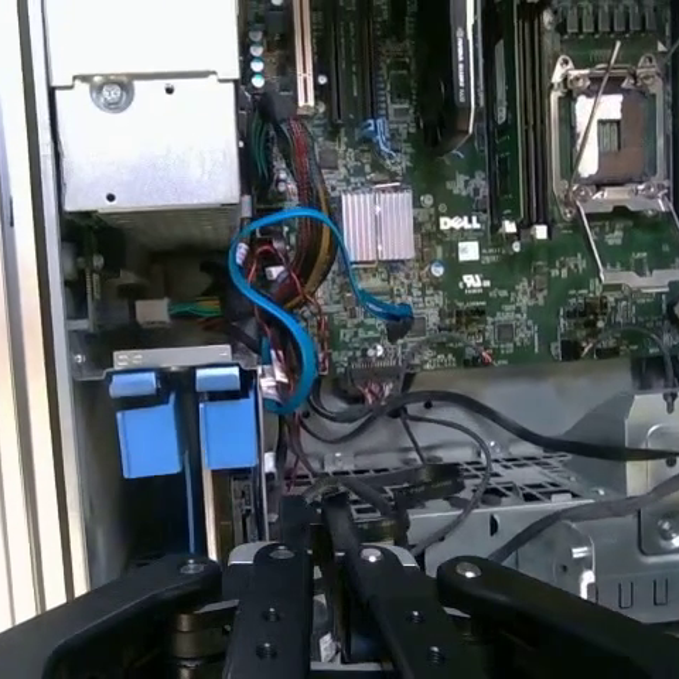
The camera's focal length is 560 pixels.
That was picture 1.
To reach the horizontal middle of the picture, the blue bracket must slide right.
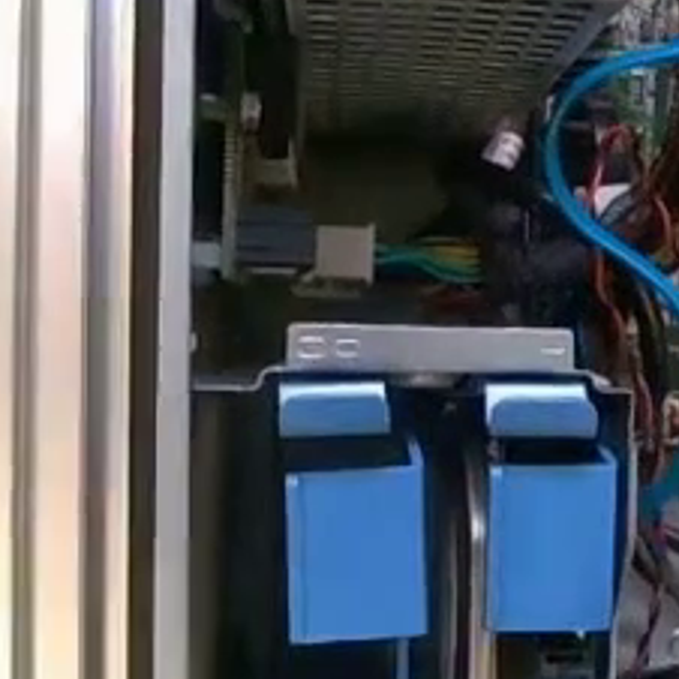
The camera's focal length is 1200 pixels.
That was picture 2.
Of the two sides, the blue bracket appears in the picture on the right.
